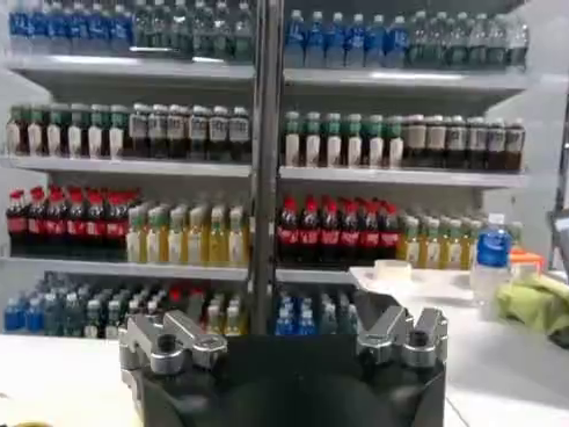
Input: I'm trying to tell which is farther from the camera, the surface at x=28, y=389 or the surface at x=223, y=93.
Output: the surface at x=223, y=93
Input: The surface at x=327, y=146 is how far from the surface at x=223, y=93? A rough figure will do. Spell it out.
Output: two feet
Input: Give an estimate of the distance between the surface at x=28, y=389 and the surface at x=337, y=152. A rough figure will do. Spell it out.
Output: four feet
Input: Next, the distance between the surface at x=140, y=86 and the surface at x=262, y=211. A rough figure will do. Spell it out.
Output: three feet
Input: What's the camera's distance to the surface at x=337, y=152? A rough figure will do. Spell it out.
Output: five feet
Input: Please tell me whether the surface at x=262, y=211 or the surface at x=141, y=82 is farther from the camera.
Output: the surface at x=141, y=82
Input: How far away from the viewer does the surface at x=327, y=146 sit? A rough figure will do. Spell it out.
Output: five feet
